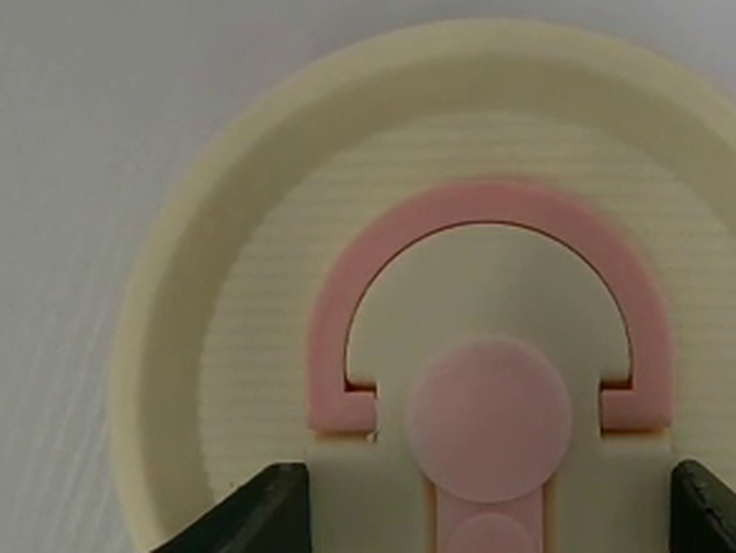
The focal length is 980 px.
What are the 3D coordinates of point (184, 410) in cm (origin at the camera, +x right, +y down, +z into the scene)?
(-2.7, 2.0, 14.8)

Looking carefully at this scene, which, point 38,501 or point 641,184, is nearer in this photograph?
point 641,184

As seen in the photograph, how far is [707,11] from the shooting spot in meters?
0.199

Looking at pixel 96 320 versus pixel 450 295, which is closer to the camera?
pixel 450 295

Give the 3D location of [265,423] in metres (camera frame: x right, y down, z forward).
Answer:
(-0.015, 0.022, 0.148)

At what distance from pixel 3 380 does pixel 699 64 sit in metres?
0.162

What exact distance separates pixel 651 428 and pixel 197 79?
0.410 ft

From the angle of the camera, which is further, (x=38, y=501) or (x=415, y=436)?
(x=38, y=501)

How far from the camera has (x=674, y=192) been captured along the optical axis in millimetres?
138

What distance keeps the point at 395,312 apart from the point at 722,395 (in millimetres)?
50

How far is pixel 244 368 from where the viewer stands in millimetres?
148

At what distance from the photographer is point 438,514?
0.451 feet

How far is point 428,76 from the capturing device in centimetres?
13.8

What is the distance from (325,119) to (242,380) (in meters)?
0.040

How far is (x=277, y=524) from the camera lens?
127mm

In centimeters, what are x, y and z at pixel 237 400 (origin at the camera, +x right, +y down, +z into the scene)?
(-1.9, 1.9, 14.8)

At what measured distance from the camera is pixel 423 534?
13.9cm

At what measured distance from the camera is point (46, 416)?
0.719 ft

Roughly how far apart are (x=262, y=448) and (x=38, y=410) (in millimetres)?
90

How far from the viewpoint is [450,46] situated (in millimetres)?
136

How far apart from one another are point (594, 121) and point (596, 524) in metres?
0.058
